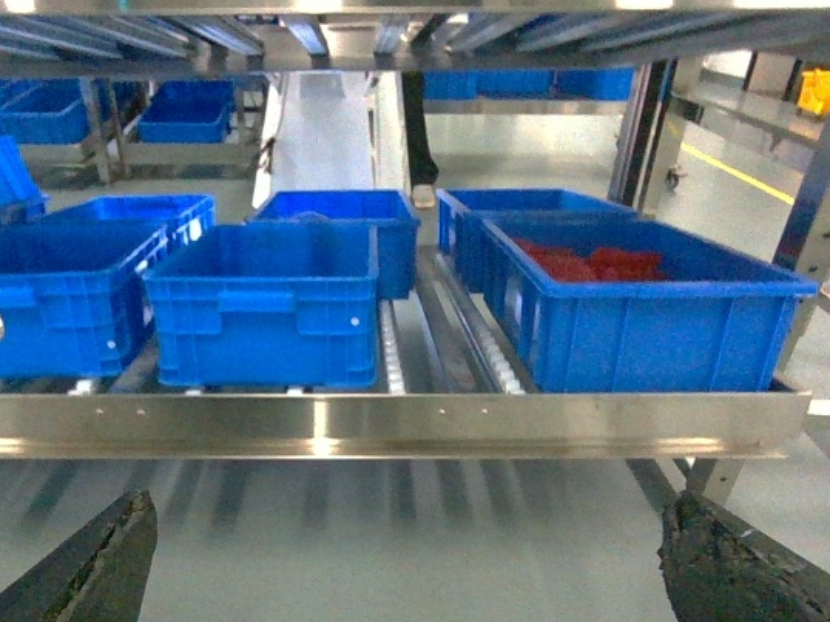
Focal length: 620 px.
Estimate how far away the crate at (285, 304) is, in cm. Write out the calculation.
Actual span ~ 31.8 cm
Edge pixels: (153, 304), (375, 304)
Span in the image = 375 - 153 = 222 px
Depth = focal length * actual span / span in the image = 620 * 31.8 / 222 = 88.8 cm
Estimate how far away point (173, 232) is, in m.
1.257
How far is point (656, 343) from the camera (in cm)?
81.3
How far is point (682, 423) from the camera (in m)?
0.882
